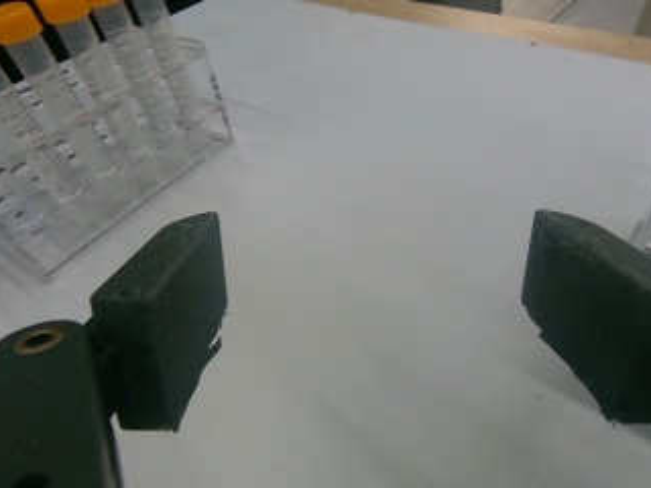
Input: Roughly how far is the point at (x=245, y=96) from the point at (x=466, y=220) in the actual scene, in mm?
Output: 226 mm.
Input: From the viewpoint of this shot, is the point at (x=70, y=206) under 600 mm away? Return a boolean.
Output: True
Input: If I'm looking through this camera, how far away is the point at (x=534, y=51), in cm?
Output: 36.9 cm.
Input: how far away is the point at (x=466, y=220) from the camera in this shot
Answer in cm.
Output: 24.5 cm.
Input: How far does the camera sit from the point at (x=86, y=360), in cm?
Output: 6.4 cm.
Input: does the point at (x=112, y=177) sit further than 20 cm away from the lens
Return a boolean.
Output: True
